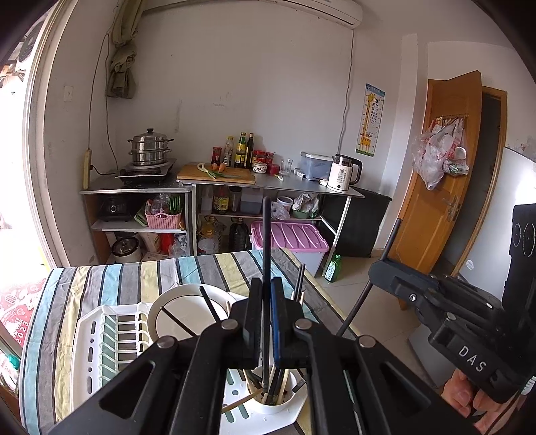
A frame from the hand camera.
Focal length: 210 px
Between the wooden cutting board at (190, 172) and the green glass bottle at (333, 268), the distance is 123 cm.
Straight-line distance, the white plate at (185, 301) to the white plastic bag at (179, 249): 112 cm.
